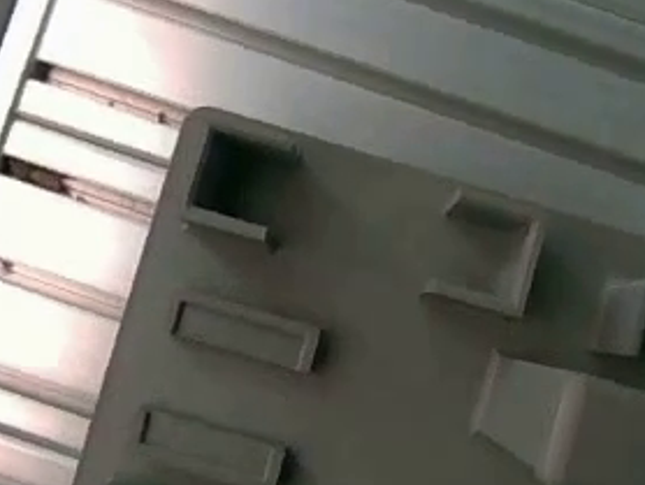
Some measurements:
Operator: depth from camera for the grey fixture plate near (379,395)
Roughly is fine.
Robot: I'd say 14 inches.
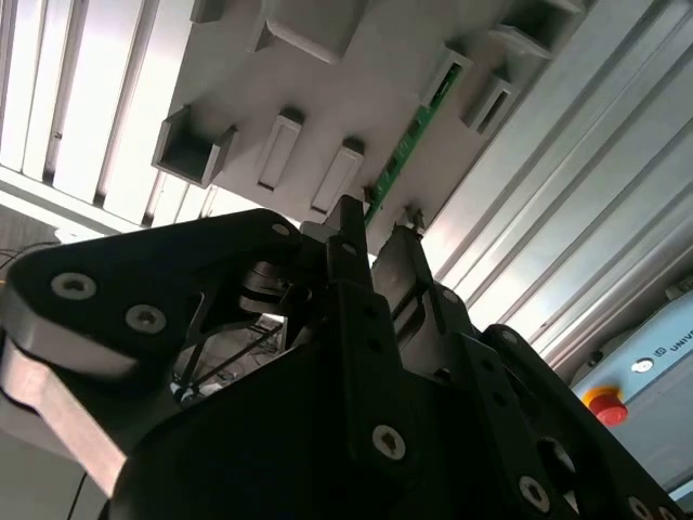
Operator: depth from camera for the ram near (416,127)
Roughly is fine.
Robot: I'd say 11 inches.
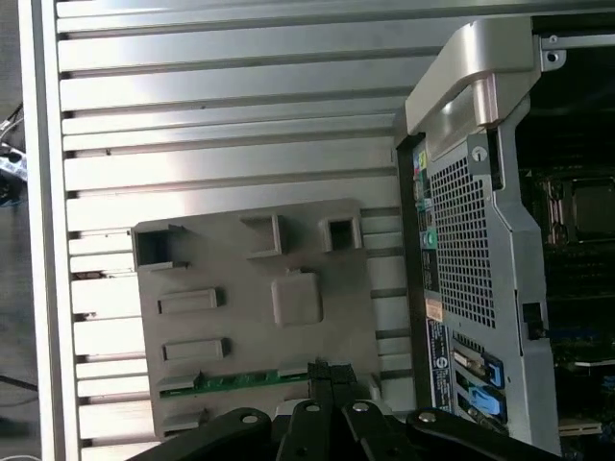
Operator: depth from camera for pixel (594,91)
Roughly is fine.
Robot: I'd say 12 inches.
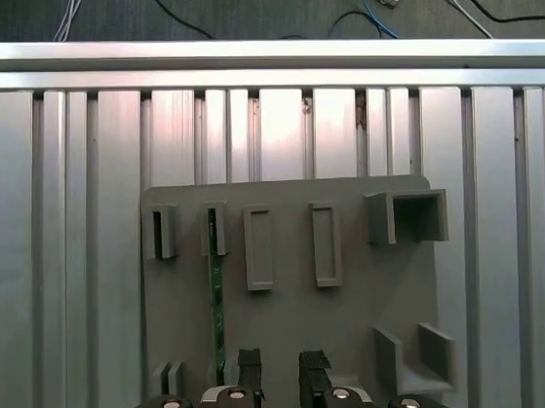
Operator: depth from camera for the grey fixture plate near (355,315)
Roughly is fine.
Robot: I'd say 11 inches.
